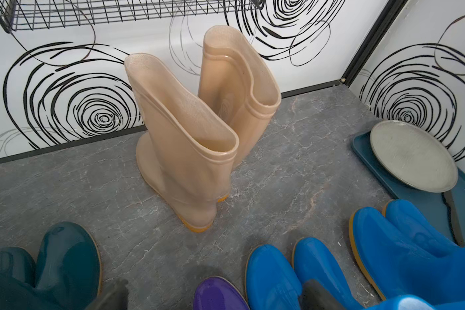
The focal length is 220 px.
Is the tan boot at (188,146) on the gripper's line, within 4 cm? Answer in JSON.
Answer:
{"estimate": true}
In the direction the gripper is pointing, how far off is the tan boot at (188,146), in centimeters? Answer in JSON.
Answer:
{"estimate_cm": 14.4}
